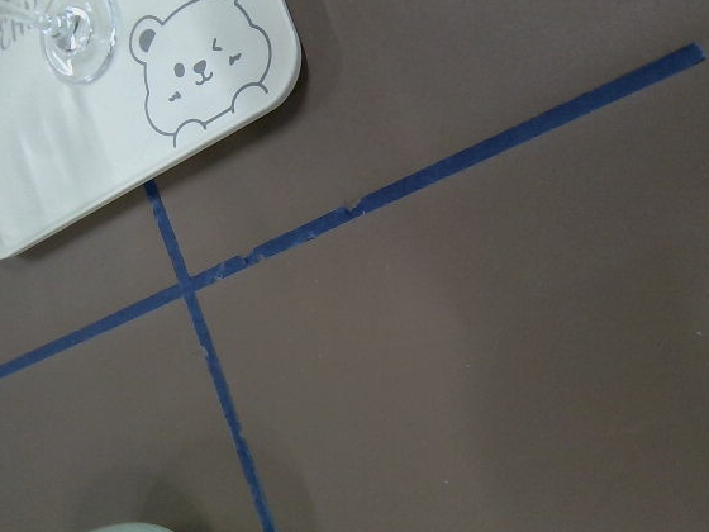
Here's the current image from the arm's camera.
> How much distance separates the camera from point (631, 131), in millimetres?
About 283 millimetres
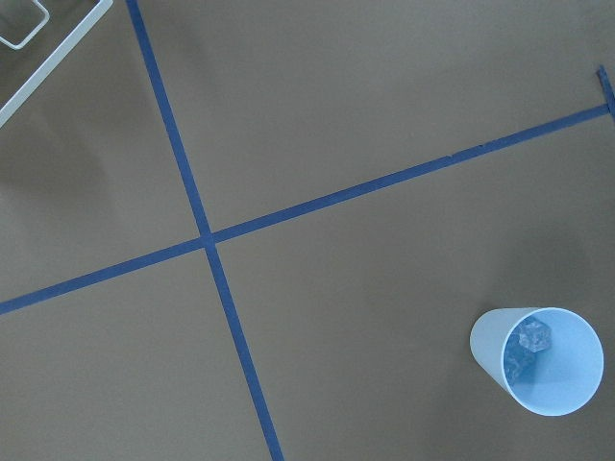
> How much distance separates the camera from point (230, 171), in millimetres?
About 405 millimetres
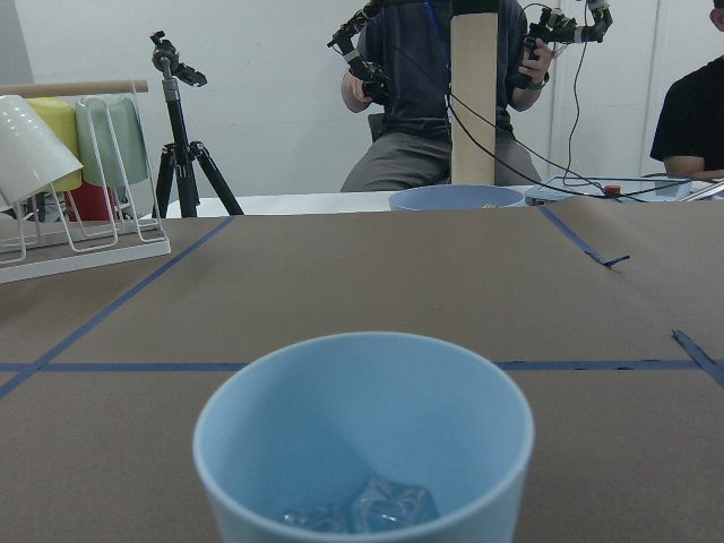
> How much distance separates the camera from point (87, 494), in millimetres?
About 224 millimetres
